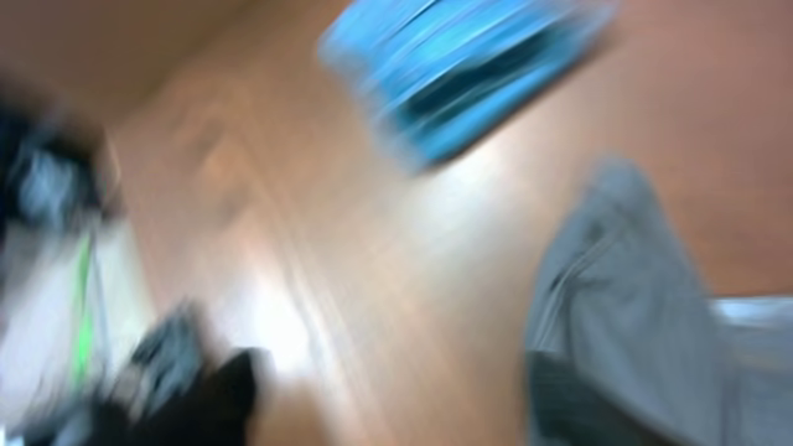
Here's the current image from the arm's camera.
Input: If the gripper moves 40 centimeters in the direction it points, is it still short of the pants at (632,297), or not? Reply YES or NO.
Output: NO
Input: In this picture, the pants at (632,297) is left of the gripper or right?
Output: right
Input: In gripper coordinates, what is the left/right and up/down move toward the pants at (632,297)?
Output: right: 18.9 centimeters, down: 11.5 centimeters
